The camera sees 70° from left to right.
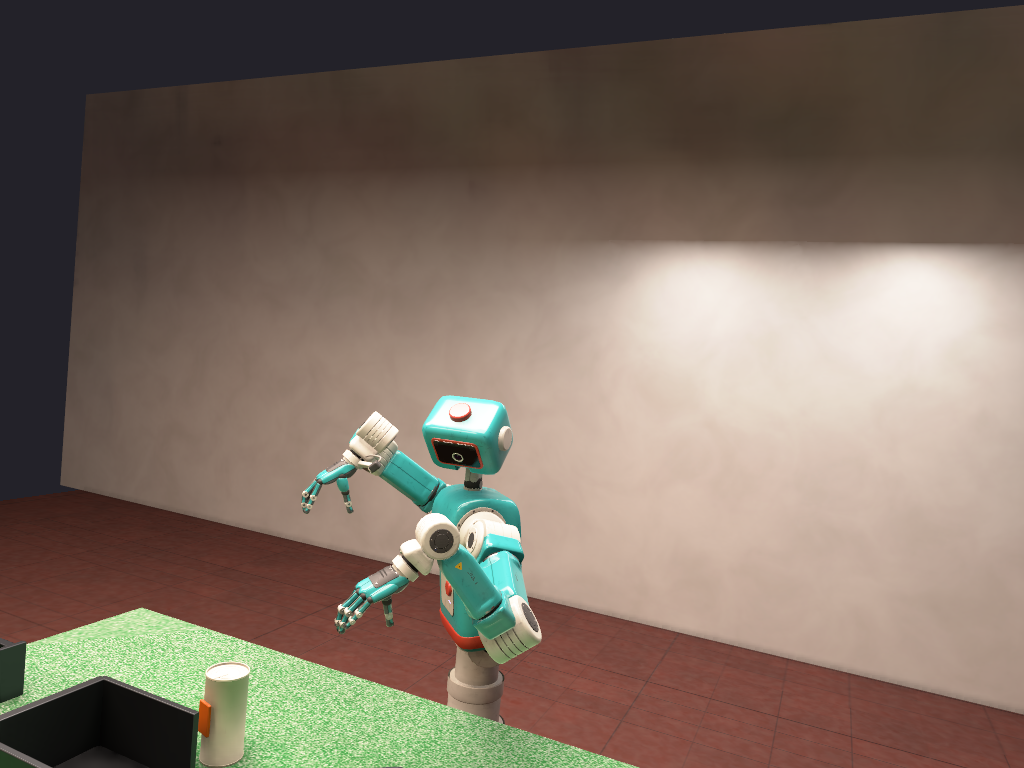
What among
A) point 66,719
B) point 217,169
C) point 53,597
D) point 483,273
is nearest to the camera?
point 66,719

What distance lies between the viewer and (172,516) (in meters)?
5.357

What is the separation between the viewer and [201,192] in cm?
537.1

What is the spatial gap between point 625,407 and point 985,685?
211.6cm

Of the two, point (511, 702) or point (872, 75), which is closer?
point (511, 702)

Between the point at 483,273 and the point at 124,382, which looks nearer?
the point at 483,273

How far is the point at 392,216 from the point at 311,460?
172.8cm

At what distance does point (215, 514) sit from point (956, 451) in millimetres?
4699

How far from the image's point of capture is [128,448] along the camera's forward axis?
5688 millimetres

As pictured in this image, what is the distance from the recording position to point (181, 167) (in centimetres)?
545.6

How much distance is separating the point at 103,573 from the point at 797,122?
4422mm

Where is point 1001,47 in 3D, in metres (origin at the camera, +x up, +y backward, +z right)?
(1.541, -3.328, 2.241)

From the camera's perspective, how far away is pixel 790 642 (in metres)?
3.696

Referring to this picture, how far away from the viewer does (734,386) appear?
381.0 cm

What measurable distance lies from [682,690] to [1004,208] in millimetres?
2630

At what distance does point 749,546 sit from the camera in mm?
3778

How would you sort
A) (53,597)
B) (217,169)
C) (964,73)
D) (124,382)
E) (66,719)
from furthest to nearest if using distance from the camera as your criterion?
1. (124,382)
2. (217,169)
3. (53,597)
4. (964,73)
5. (66,719)

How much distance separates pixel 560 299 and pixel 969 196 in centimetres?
206.0

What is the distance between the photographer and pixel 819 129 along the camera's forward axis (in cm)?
364.3

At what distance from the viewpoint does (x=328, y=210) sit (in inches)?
192.67

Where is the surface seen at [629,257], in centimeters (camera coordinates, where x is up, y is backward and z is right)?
(70.3, -404.2, 65.3)

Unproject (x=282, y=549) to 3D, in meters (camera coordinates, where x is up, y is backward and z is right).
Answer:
(-1.090, -4.785, -1.511)
